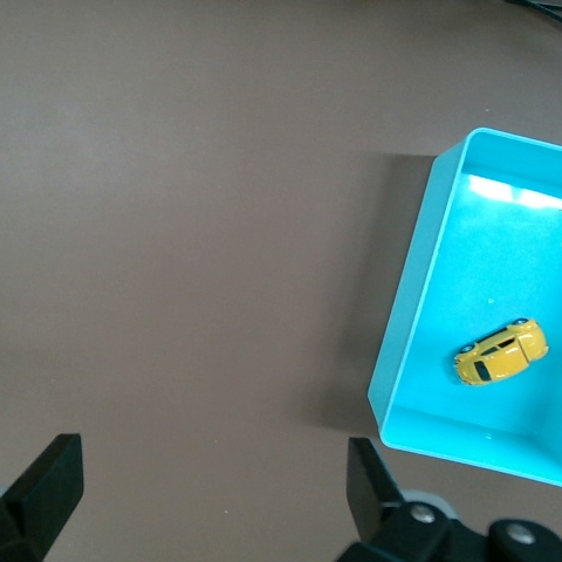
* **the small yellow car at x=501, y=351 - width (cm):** 5.0
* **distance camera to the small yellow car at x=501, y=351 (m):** 0.510
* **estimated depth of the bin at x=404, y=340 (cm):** 45.6
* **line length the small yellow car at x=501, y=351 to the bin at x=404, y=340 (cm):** 14.2
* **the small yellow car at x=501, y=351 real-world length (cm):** 10.4
